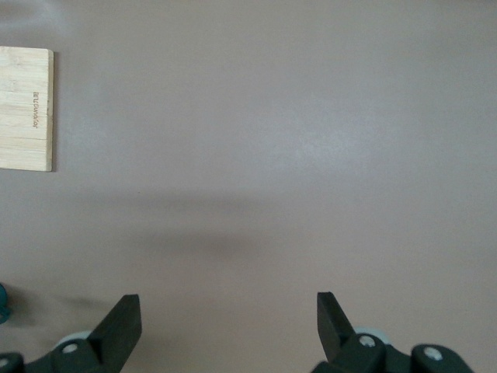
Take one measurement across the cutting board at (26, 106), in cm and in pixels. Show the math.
Actual size ≈ 23.6 cm
Endpoints: (26, 48), (26, 169)
Size in the image = 169 − 48 = 121 px
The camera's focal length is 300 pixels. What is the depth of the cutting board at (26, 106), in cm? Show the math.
Depth = focal length × actual size ÷ size in the image = 300 × 23.6 ÷ 121 = 58.5 cm
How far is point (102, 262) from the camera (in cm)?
61.4
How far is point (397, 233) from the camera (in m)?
0.574
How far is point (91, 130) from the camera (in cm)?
59.8
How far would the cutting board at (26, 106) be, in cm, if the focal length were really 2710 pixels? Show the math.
Depth = focal length × actual size ÷ size in the image = 2710 × 23.6 ÷ 121 = 528.6 cm
